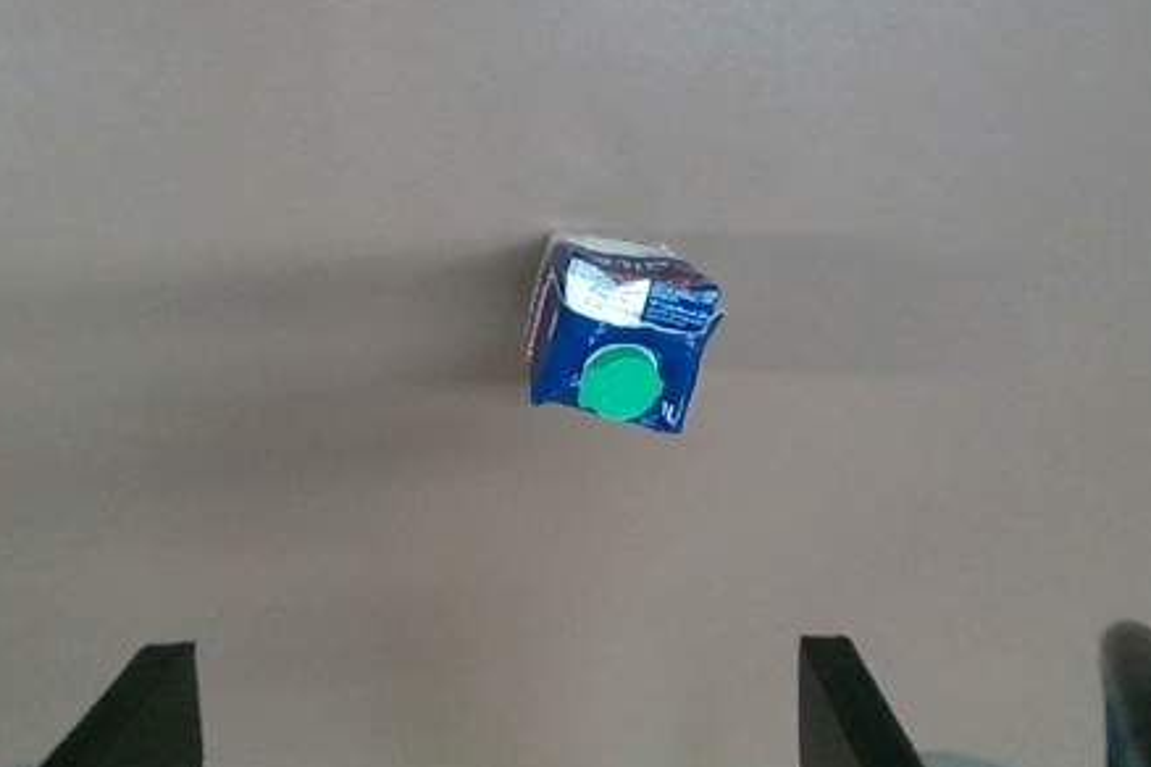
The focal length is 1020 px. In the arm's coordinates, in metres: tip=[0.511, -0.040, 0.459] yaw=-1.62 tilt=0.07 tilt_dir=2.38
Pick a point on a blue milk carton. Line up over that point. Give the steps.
Blue milk carton: pixel (626, 313)
Where the gripper would land: (561, 326)
Error right in the image ≈ 0.027 m
Error up in the image ≈ 0.006 m
Image right, in the arm's axes = (cos(yaw), sin(yaw)) = (cos(-1.62), sin(-1.62)) = (-0.049, -0.999)
Image up, in the arm's axes = (-sin(yaw), cos(yaw)) = (0.999, -0.049)
Move = error right × image right + error up × image up = 0.027 × (-0.049, -0.999) + 0.006 × (0.999, -0.049) = (0.005, -0.027) m
New position = tip + move = (0.511, -0.040) + (0.005, -0.027) = (0.516, -0.067) m
Distance to move = √(0.005² + (-0.027)²) = 0.027 m
Lined up before the move (within 0.02 m)? 0.027 ≥ 0.02, so no
